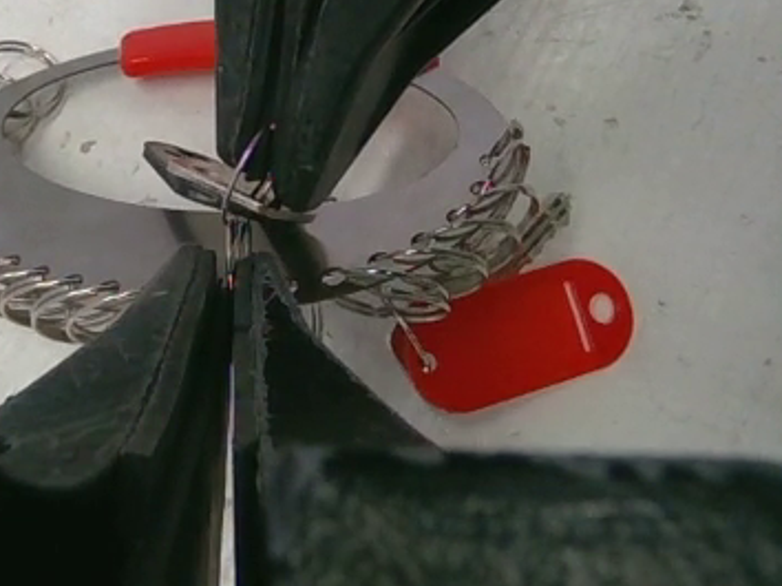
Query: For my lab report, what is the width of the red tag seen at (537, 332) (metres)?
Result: 0.022
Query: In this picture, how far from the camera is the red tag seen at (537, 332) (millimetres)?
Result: 184
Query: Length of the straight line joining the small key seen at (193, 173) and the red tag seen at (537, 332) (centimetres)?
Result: 7.6
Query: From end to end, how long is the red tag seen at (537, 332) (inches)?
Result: 1.8
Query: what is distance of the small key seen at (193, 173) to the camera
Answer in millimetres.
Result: 159
